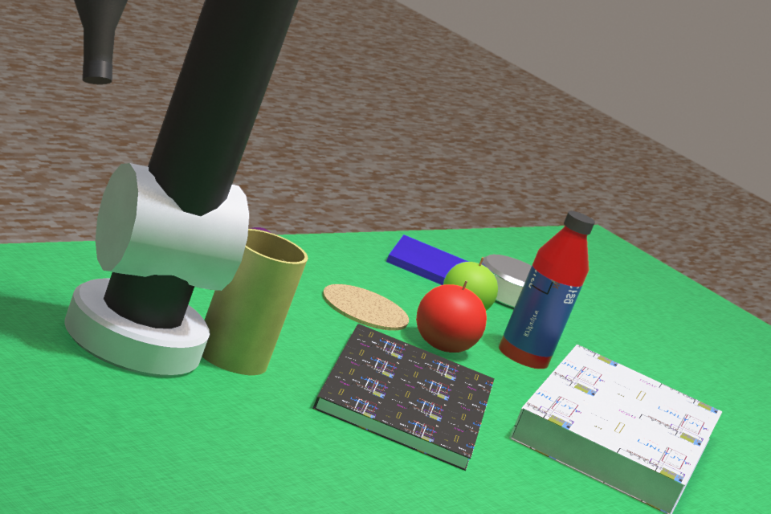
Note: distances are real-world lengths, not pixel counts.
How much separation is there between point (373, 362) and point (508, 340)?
234 millimetres

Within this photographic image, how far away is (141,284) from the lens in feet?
5.252

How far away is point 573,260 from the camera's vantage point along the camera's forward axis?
6.340ft

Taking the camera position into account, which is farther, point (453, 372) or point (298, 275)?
point (453, 372)

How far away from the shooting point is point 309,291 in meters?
1.940

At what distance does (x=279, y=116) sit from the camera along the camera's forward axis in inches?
209.74

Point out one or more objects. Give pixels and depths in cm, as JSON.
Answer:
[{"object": "tile", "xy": [422, 259], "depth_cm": 214.2}, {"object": "book", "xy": [407, 396], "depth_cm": 173.6}]

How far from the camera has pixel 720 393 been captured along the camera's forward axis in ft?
6.922

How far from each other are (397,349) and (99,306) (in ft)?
1.128

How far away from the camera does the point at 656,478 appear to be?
68.11 inches

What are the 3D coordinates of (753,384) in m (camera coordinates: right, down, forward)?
(0.431, 0.149, 2.185)

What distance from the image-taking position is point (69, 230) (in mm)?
3920

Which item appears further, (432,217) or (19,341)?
(432,217)

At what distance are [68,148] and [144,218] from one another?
2.907 meters

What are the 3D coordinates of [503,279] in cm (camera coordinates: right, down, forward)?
(13.4, 2.6, 211.2)

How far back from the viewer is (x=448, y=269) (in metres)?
2.143

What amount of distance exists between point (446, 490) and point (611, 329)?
0.626 m

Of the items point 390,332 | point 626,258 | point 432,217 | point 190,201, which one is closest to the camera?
point 190,201
